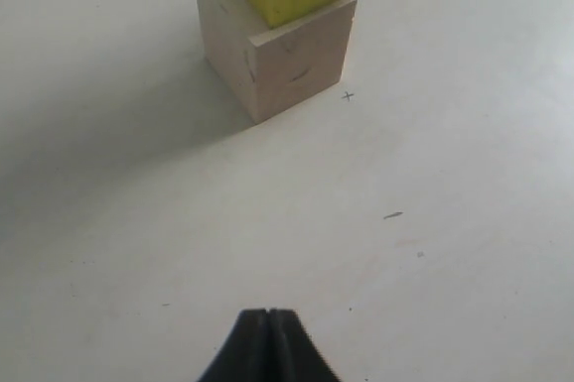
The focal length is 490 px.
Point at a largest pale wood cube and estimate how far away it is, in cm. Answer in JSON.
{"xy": [274, 68], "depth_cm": 32.4}
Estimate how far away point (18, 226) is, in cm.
33.3
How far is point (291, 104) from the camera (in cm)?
37.3
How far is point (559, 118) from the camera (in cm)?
37.2
